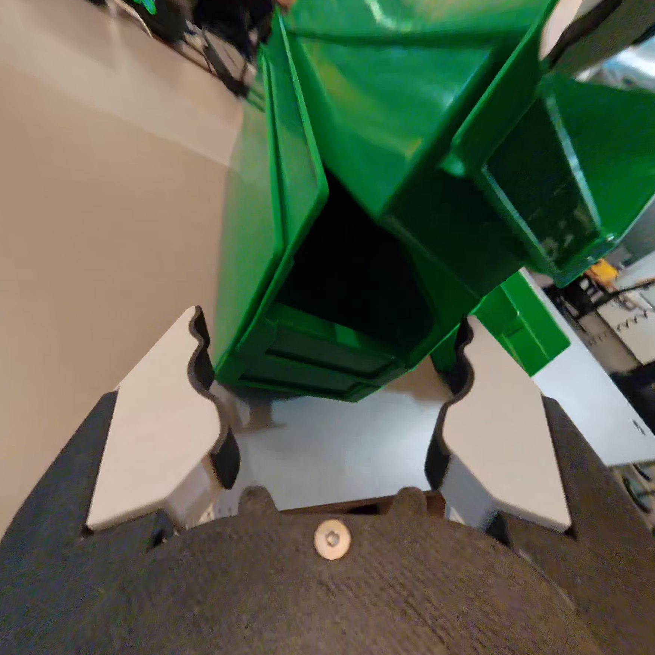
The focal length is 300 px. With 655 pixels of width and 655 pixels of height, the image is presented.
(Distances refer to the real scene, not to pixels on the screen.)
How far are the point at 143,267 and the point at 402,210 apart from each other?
0.187 metres

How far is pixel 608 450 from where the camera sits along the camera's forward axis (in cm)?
45.2

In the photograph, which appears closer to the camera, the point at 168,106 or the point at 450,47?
the point at 450,47

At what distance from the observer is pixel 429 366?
0.321 m

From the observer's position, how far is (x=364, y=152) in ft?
0.319

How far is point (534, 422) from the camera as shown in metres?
0.074

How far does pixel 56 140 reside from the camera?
0.751 feet

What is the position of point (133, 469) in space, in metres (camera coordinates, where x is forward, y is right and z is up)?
(0.066, -0.042, -0.031)

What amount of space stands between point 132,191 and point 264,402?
193 mm

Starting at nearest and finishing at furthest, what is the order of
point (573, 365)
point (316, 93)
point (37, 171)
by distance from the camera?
point (316, 93) < point (37, 171) < point (573, 365)

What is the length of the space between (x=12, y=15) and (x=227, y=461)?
1.519ft

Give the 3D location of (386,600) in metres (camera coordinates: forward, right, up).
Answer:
(0.042, 0.009, -0.040)

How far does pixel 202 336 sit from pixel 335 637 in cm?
10.1

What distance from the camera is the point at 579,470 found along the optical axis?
6.2 centimetres

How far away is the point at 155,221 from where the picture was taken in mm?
235

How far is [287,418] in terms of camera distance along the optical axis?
0.641 ft

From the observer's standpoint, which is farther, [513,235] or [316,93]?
[316,93]

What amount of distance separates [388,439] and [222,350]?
0.150 meters

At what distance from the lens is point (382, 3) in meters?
0.118

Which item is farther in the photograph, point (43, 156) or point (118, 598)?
point (43, 156)

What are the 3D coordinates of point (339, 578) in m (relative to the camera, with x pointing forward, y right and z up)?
(0.045, 0.002, -0.038)

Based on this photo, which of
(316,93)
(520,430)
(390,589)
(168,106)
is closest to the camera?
(390,589)

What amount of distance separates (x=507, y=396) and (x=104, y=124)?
1.183 feet
